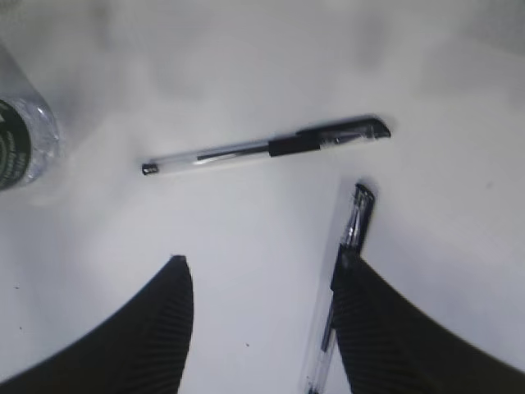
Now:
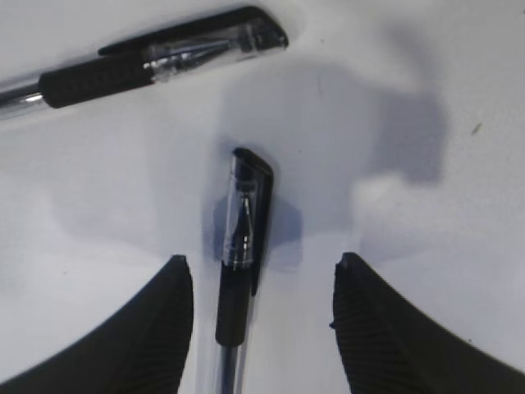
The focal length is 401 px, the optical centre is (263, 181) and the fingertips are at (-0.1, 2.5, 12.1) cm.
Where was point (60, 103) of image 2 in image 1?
[274, 154]
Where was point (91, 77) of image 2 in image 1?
[292, 144]
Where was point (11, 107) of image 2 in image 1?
[251, 154]
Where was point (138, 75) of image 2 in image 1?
[314, 145]
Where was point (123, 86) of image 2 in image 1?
[306, 150]
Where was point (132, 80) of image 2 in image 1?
[311, 147]
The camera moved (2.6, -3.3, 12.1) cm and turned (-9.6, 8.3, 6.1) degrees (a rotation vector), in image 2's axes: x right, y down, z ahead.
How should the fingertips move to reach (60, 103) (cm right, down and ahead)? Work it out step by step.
In image 1: (274, 154)
Lens distortion: small
Corrected for the turn = (274, 154) rotated by (9.6, -8.3, -6.1) degrees = (208, 87)
Disparity in x = 208 - 60 = 148 px
Pixels from centre = 208 - 263 = -55 px
Depth = (focal length * move right - pixels from centre * move ahead) / disparity = (401 * 2.6 - (-55) * 12.1) / 148 = (1042.6 - (-665.5)) / 148 = 1708.1 / 148 = 11.5 cm
Right of the camera = (x - centre x) * depth / focal length = (60 - 263) * 11.5 / 401 = -5.8 cm
Down from the camera = (y - centre y) * depth / focal length = (103 - 181) * 11.5 / 401 = -2.2 cm
From the fingertips = (right, down, depth) - fingertips = (-5.8, -2.2, 11.5) - (-0.1, 2.5, 12.1) = (-5.7, -4.7, -0.6) cm
Would the fingertips close on that exact spot? no
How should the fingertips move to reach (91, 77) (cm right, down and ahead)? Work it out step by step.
In image 1: (292, 144)
Lens distortion: small
Corrected for the turn = (292, 144) rotated by (9.6, -8.3, -6.1) degrees = (226, 75)
Disparity in x = 226 - 91 = 135 px
Pixels from centre = 226 - 263 = -37 px
Depth = (focal length * move right - pixels from centre * move ahead) / disparity = (401 * 2.6 - (-37) * 12.1) / 135 = (1042.6 - (-447.7)) / 135 = 1490.3 / 135 = 11.0 cm
Right of the camera = (x - centre x) * depth / focal length = (91 - 263) * 11.0 / 401 = -4.7 cm
Down from the camera = (y - centre y) * depth / focal length = (77 - 181) * 11.0 / 401 = -2.9 cm
From the fingertips = (right, down, depth) - fingertips = (-4.7, -2.9, 11.0) - (-0.1, 2.5, 12.1) = (-4.6, -5.4, -1.1) cm
Would the fingertips close on that exact spot? no
